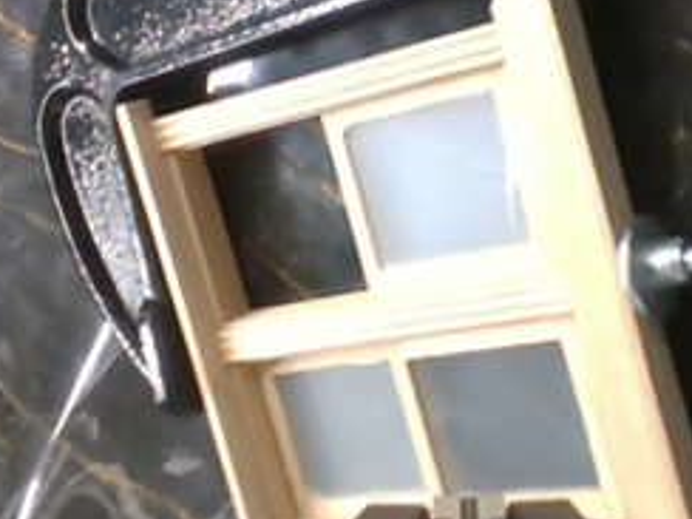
the surface at x=477, y=89 z-depth: 311 millimetres
distance the surface at x=477, y=100 to the surface at x=327, y=95: 42 millimetres
lens-to-surface at x=327, y=95 distance: 332 millimetres
the surface at x=273, y=233 vs the surface at x=554, y=344 nearer camera: the surface at x=554, y=344
the surface at x=554, y=344–the surface at x=273, y=233 distance: 95 millimetres
